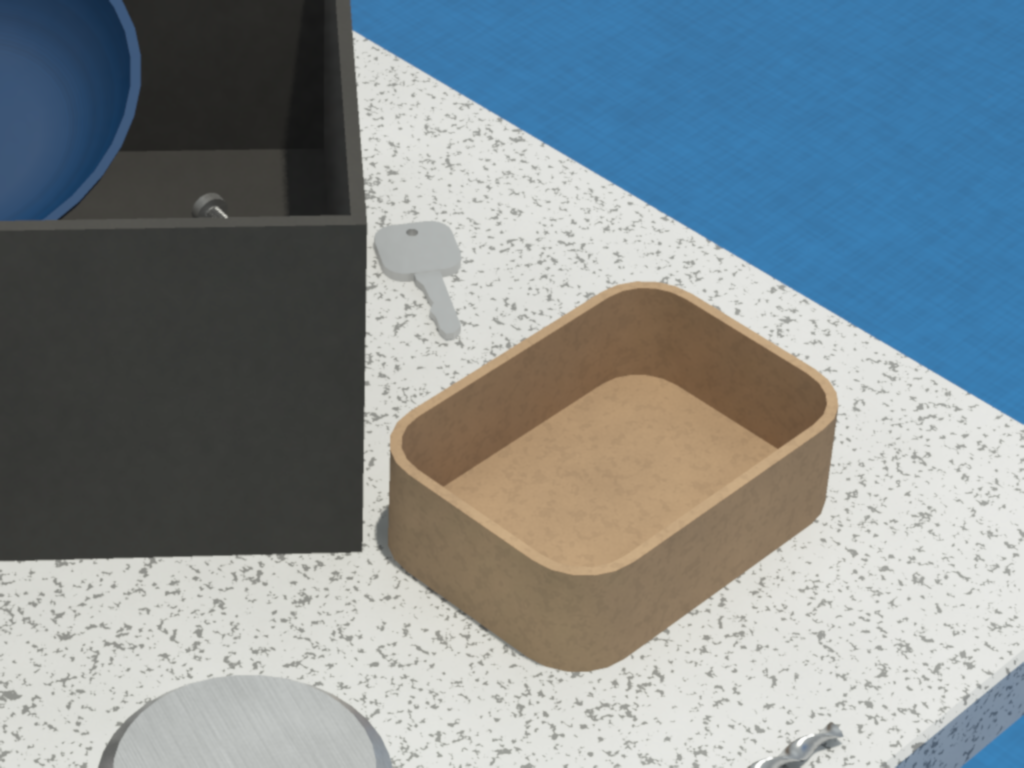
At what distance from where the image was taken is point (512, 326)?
104.1 cm

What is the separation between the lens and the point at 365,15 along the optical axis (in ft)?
8.539

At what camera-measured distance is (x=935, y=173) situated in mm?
2471

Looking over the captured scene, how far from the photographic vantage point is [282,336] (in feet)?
2.964

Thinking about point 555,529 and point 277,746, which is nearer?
point 277,746

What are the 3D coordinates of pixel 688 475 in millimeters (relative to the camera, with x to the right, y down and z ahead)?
(53, 27, 985)

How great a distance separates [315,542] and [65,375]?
95mm

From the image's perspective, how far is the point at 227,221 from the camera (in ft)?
2.885

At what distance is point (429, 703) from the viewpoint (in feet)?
2.993

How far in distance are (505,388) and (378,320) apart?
0.260 feet

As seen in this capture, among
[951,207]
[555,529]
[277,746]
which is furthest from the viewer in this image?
[951,207]

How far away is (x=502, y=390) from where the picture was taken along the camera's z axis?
975 millimetres

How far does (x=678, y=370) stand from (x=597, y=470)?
0.159 feet

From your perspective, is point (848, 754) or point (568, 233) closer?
point (848, 754)

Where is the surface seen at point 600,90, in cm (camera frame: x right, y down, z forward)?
(6.8, -22.6, 253.6)

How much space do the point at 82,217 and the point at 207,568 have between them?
169mm

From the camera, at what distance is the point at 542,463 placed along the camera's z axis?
3.237 feet

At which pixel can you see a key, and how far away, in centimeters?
(423,265), 105.7 centimeters
